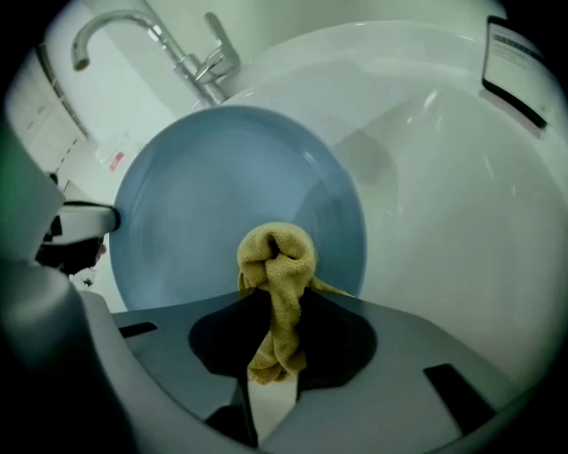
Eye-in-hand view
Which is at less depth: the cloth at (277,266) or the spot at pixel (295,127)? That would be the cloth at (277,266).
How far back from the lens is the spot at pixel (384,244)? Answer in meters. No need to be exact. The spot at pixel (384,244) sits about 0.11 m away.
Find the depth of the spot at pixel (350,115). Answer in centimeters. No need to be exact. Somewhere near 9 cm.
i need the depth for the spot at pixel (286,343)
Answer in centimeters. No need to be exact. Roughly 8 cm from the viewpoint.
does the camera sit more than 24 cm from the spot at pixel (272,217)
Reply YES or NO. NO
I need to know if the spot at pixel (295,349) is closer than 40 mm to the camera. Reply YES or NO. NO
